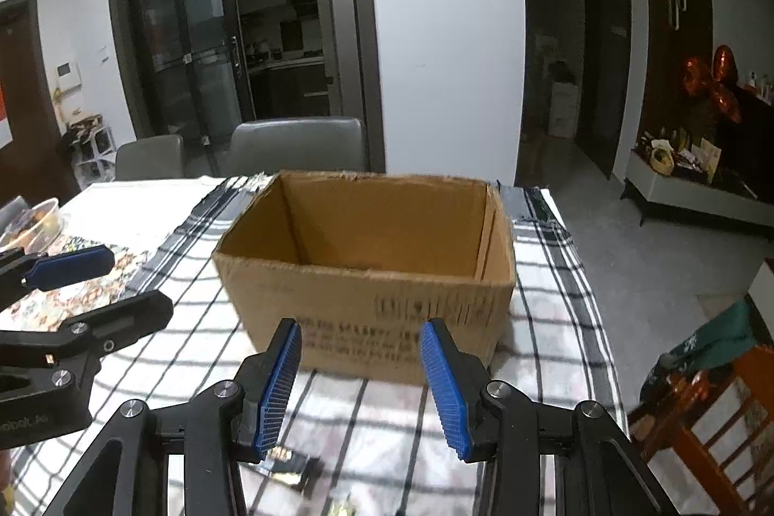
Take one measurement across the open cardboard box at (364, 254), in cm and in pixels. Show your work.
True size: about 20.3 cm
Opposite edges: (358, 377), (368, 173)
Size in pixels = sqrt((368 - 358)^2 + (377 - 173)^2) = 204 px
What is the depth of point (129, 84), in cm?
149.2
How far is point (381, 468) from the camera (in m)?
0.232
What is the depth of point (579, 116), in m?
2.661
